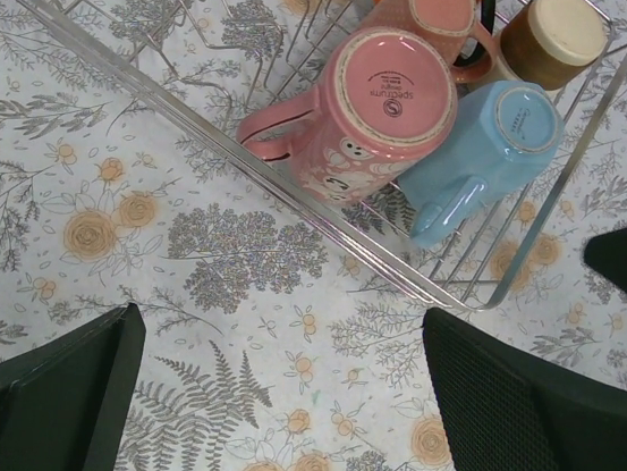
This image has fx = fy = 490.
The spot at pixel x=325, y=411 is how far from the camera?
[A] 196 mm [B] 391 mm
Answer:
[B]
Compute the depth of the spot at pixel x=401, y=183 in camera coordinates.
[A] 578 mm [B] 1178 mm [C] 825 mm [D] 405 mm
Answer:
[D]
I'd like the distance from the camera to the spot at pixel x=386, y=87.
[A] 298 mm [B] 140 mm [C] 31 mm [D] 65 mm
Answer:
[A]
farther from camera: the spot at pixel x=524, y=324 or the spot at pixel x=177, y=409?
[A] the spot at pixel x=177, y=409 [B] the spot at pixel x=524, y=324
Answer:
[B]
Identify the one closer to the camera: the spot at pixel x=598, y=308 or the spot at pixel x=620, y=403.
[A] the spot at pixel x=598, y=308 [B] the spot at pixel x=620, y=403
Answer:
[B]
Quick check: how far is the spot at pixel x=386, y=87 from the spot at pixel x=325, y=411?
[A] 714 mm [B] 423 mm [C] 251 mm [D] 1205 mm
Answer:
[C]
